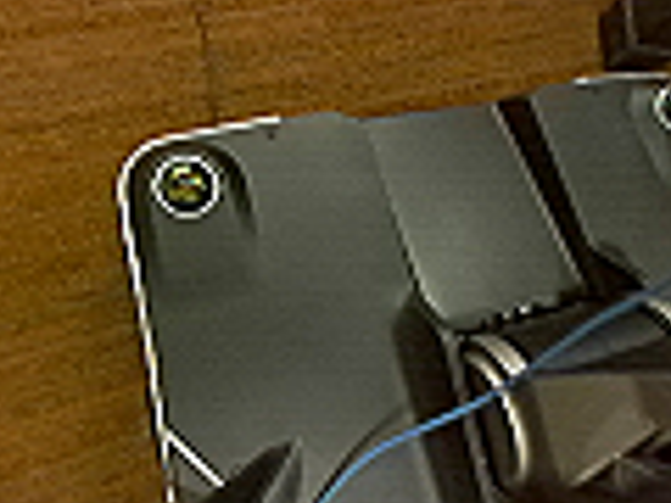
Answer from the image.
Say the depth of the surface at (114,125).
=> Roughly 725 mm.
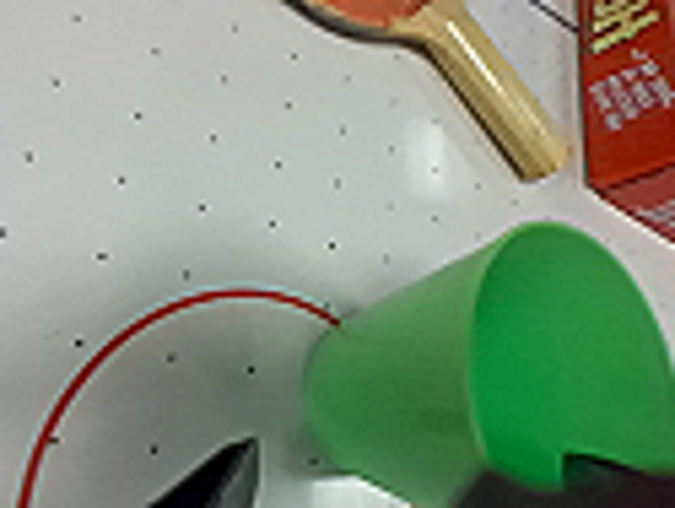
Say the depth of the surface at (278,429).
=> Roughly 158 mm.
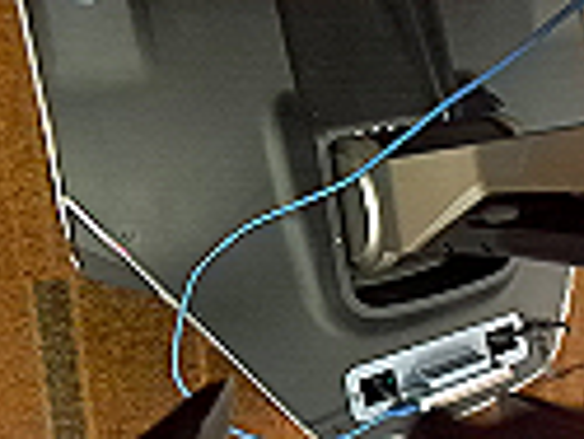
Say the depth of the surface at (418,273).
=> Roughly 467 mm.
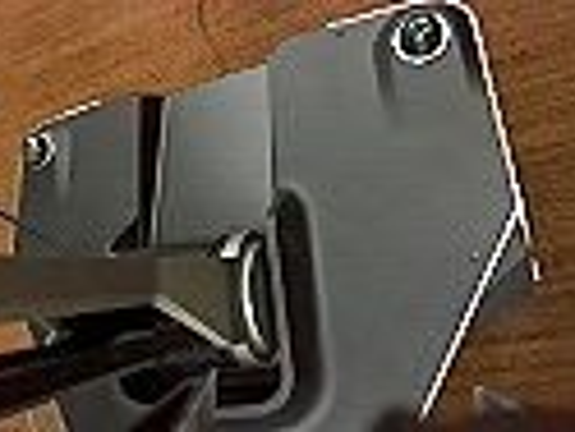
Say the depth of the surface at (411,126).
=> Roughly 419 mm.
